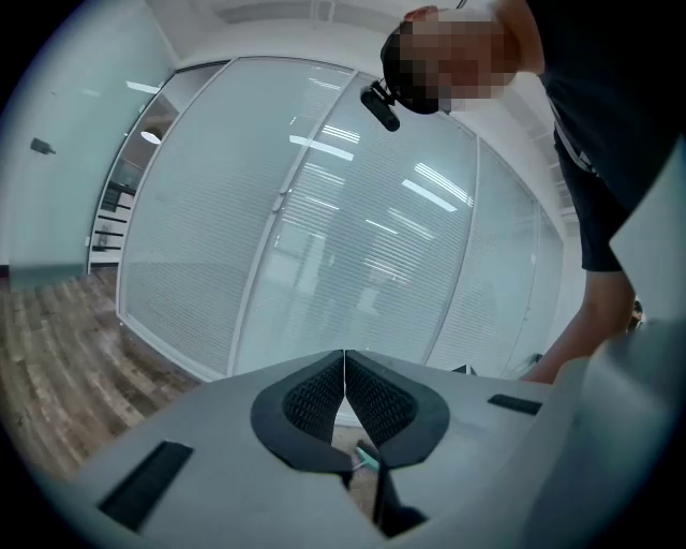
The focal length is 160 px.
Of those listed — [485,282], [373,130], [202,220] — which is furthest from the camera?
[485,282]

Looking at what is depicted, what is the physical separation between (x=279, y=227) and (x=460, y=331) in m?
1.191

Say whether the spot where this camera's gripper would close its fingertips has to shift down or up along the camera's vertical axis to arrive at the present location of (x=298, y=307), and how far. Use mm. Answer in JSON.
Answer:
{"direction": "down", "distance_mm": 101}

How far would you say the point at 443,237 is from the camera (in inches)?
31.97

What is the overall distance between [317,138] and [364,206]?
1.469 ft

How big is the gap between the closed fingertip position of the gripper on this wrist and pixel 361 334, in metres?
0.726

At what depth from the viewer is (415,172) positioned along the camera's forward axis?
0.773 m

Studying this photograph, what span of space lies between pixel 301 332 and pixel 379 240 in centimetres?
58.8

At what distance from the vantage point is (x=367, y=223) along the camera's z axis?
75.7 centimetres

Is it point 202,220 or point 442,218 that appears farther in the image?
point 442,218

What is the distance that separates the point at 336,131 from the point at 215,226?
78.9 cm

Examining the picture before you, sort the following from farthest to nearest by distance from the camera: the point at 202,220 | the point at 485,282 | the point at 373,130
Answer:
the point at 485,282 → the point at 373,130 → the point at 202,220

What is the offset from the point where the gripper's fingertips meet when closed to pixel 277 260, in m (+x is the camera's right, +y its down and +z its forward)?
(-0.313, -0.120, 0.601)

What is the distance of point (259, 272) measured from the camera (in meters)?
0.701

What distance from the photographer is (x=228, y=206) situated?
649mm

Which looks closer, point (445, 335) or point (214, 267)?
point (214, 267)

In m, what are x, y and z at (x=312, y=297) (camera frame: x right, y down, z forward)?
(-0.145, 0.108, 0.744)

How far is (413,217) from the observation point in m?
0.784

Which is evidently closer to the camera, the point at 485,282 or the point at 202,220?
the point at 202,220

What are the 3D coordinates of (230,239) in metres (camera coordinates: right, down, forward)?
(-0.527, -0.164, 0.663)

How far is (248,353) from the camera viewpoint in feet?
2.336

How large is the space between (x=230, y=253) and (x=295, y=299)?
377 mm

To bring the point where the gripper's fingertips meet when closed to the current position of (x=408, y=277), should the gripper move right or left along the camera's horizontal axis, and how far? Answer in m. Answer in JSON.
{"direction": "right", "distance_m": 0.328}

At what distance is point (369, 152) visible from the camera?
2.413 feet

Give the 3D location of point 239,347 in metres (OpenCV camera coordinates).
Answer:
(-0.529, 0.375, 0.702)

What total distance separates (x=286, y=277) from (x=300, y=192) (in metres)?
0.405

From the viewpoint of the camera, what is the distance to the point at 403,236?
784 mm
